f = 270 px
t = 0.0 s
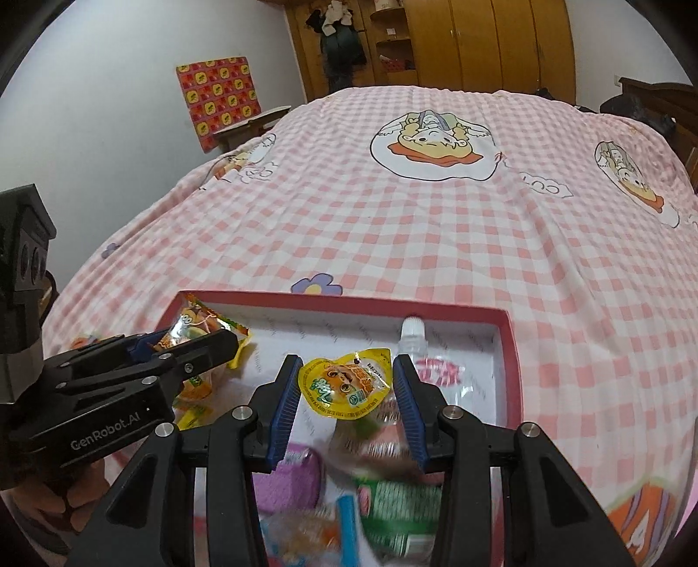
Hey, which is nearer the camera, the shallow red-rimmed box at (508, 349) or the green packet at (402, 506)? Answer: The green packet is the nearer one.
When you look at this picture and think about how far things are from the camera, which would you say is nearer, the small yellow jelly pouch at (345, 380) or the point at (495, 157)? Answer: Looks like the small yellow jelly pouch at (345, 380).
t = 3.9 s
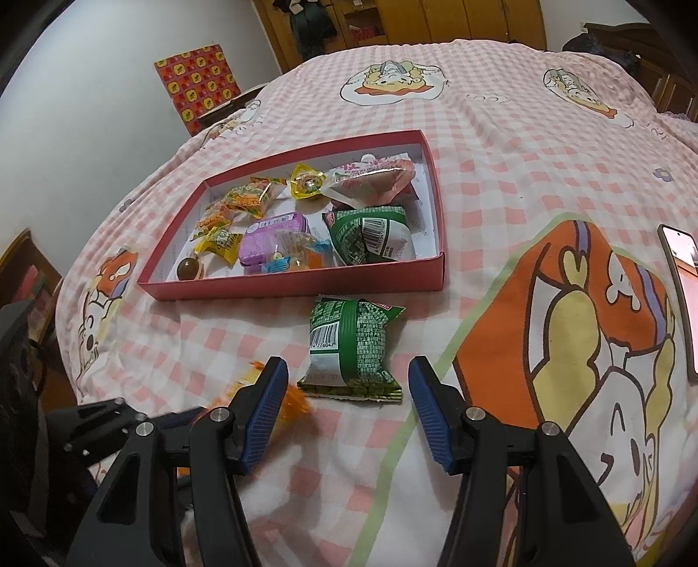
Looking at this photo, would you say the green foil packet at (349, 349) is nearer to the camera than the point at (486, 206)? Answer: yes
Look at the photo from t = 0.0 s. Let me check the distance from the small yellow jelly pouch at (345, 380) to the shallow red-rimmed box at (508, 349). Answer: Best guess: 0.103m.
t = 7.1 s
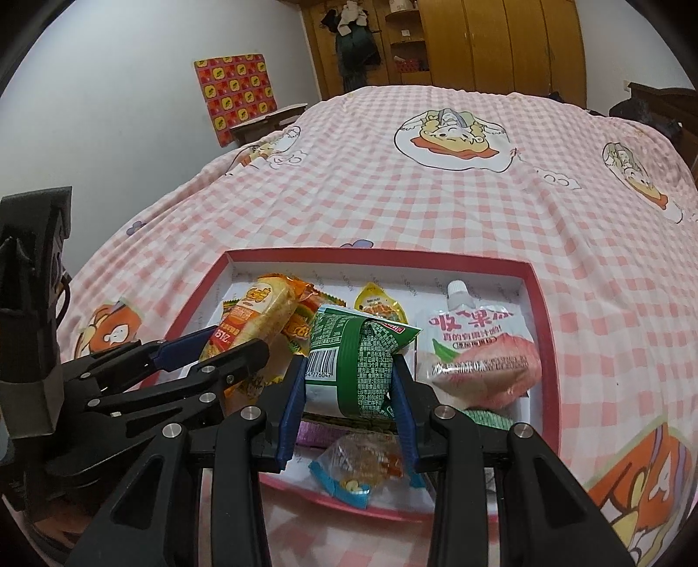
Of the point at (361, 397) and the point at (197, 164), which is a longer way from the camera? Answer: The point at (197, 164) is deeper.
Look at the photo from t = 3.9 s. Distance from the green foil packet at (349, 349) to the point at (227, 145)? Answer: Approximately 0.603m.
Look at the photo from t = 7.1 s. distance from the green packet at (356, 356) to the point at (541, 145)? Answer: Straight line: 0.662m.
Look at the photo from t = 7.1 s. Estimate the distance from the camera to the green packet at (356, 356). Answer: Close to 0.104m.
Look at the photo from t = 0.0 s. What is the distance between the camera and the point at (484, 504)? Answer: The camera is 0.040m from the point at (484, 504).
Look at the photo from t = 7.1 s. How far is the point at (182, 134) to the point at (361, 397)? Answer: Best guess: 2.046m.
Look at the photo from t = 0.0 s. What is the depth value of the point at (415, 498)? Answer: Roughly 0.099m from the viewpoint.
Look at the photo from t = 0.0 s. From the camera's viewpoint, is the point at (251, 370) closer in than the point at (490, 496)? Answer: no
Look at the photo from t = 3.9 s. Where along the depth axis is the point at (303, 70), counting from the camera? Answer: 0.667m.
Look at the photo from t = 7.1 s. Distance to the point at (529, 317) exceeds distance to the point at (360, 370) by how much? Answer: It's 0.060m farther away.
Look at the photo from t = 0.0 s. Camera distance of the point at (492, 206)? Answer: Looks like 0.306m.
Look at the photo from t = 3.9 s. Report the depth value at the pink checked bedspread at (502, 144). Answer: It's about 0.221m away.
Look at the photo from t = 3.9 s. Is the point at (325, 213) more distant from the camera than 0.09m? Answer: yes
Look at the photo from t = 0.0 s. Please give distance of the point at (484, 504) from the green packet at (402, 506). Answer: They're about 0.076m apart.
